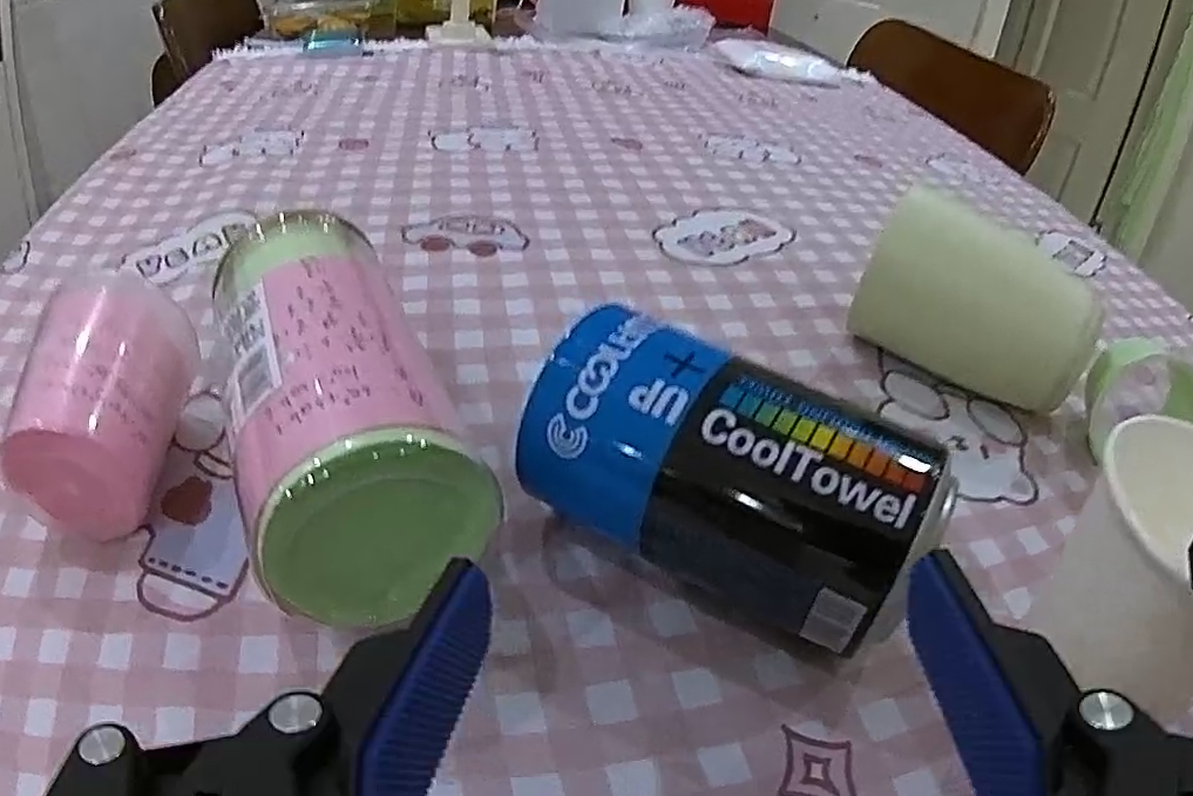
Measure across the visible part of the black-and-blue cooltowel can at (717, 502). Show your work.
Real size ≈ 6.0 cm
Edges: (683, 577), (778, 374)
Size in the image = √((778 − 683)² + (577 − 374)²) = 224 px
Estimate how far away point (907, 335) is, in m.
0.310
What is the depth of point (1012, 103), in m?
0.841
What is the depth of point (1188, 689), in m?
0.139
